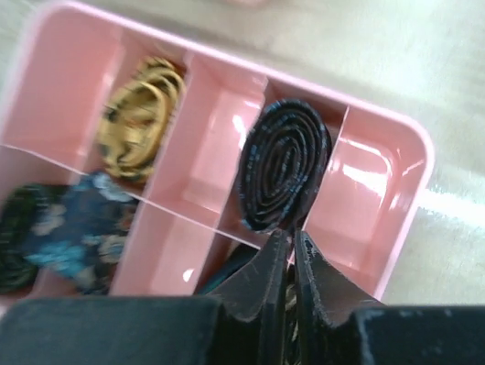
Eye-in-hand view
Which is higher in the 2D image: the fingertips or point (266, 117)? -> point (266, 117)
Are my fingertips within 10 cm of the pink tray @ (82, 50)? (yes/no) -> no
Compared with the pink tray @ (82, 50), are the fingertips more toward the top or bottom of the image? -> bottom
